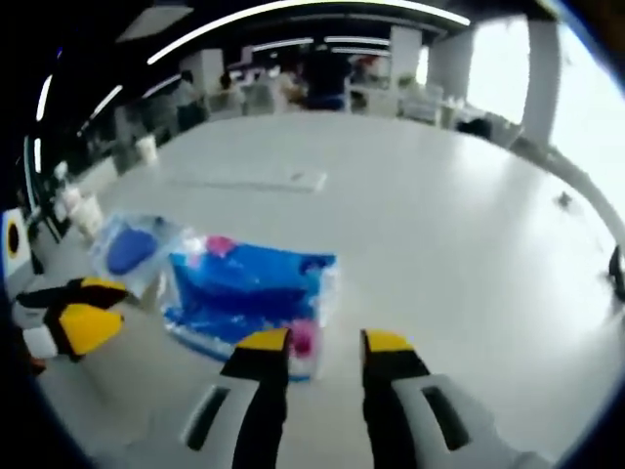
Which is closest to the camera between the point at (312,171) and the point at (387,275)?
Between the point at (312,171) and the point at (387,275), the one closer to the camera is the point at (387,275).
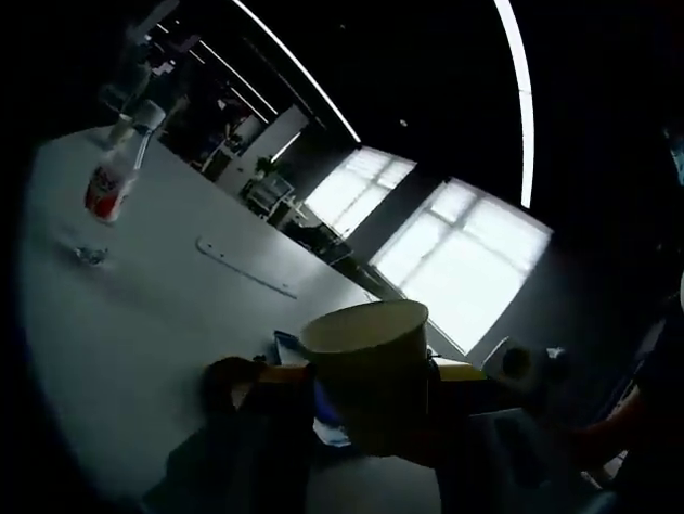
Which is closest to the camera between the point at (507,260) and the point at (261,316)?
Between the point at (507,260) and the point at (261,316), the one closer to the camera is the point at (261,316).
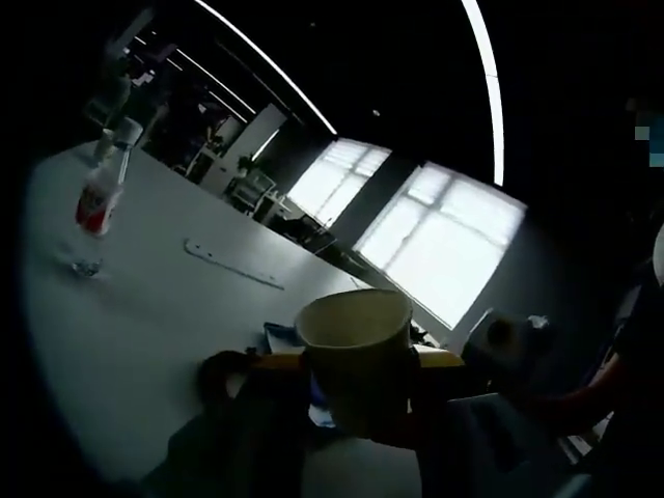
Which is closest to the camera between the point at (472,299) and the point at (245,273)?
Between the point at (472,299) and the point at (245,273), the one closer to the camera is the point at (245,273).
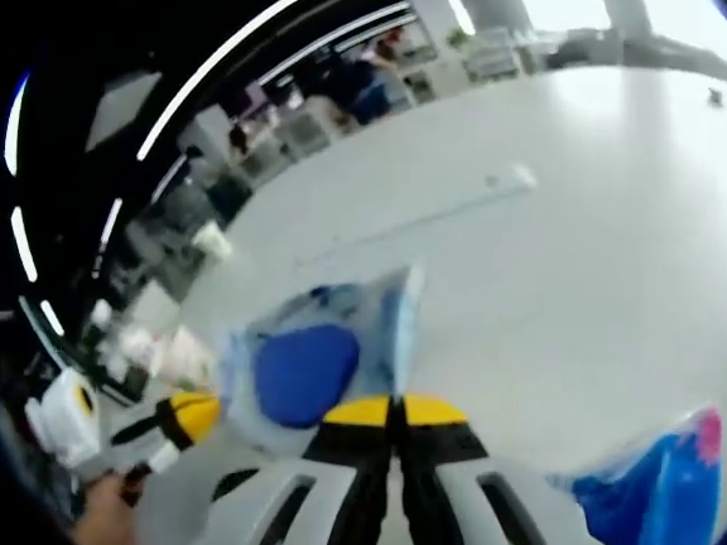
Which is closest to the camera between the point at (535,187) and the point at (595,300)?
Between the point at (535,187) and the point at (595,300), the one closer to the camera is the point at (595,300).
